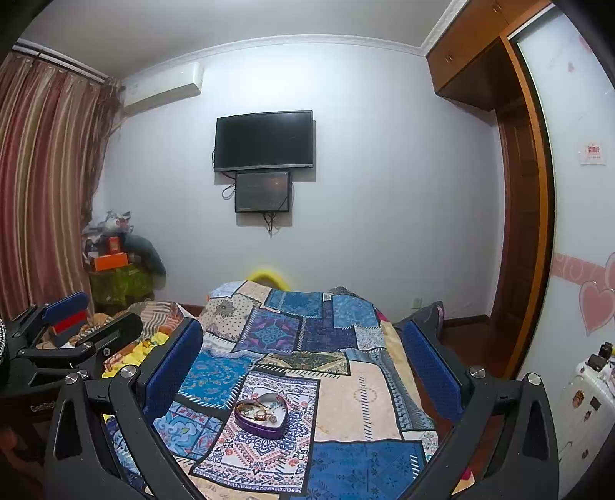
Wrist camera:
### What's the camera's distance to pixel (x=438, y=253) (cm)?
168.7 centimeters

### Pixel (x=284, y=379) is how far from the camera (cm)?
51.1 centimeters

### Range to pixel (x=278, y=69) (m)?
1.495 meters

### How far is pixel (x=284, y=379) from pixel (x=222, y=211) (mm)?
1472 millimeters

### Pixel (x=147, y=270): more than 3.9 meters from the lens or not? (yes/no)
no

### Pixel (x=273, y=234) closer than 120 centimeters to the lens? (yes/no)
no

